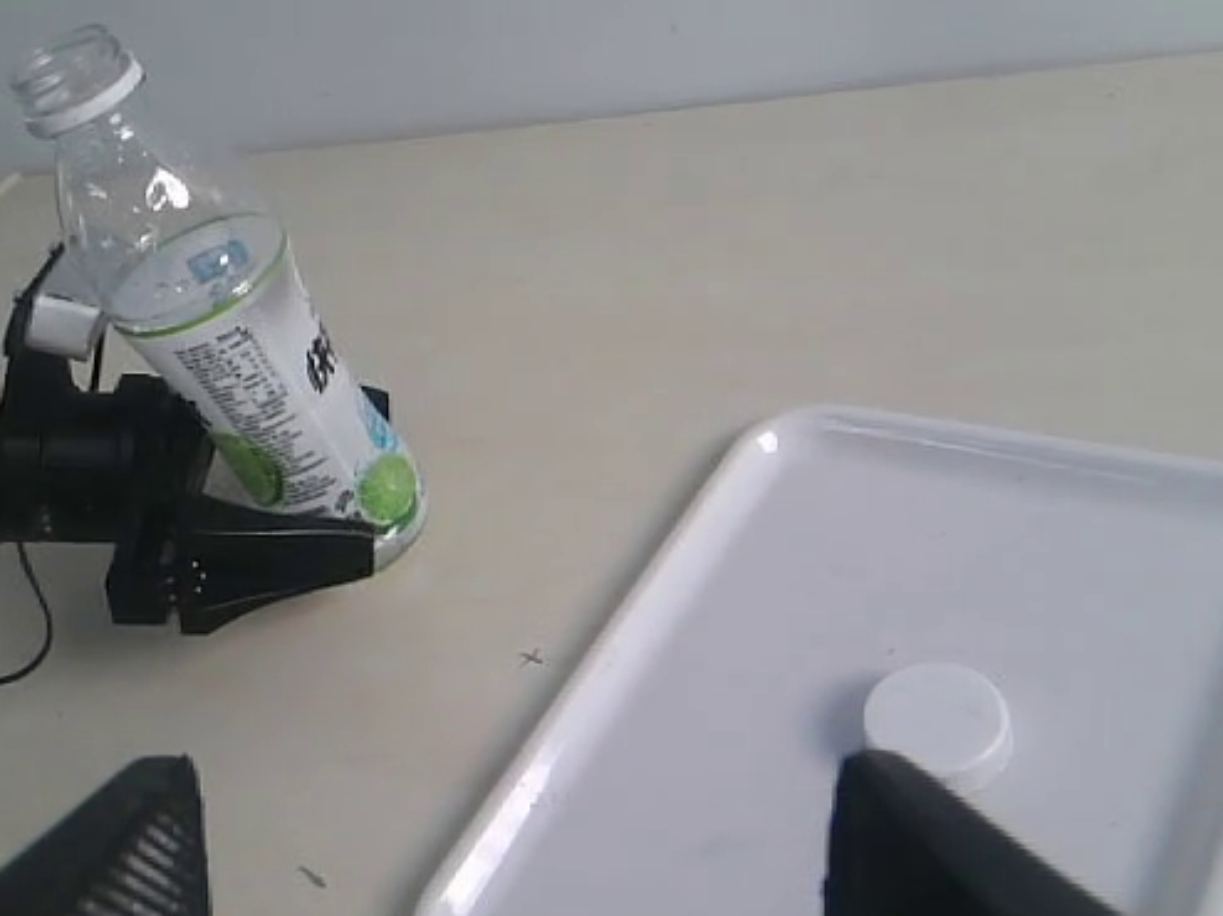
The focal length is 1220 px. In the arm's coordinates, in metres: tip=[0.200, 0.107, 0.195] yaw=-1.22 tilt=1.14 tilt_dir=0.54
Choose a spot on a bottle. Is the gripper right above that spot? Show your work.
Bottle: at (189, 266)
Where the gripper would land: below the image
Error right in the image: about -0.140 m
Error up in the image: about 0.269 m
Image right, in the arm's axes = (cos(yaw), sin(yaw)) = (cos(-1.22), sin(-1.22)) = (0.344, -0.939)
Image up, in the arm's axes = (-sin(yaw), cos(yaw)) = (0.939, 0.344)
Move = error right * image right + error up * image up = -0.140 * (0.344, -0.939) + 0.269 * (0.939, 0.344) = (0.204, 0.224) m
Goal = tip + move = (0.200, 0.107) + (0.204, 0.224) = (0.404, 0.331) m
Distance to move = sqrt(0.204^2 + 0.224^2) = 0.303 m
Lined up (within 0.02 m)? 0.303 >= 0.02, so no
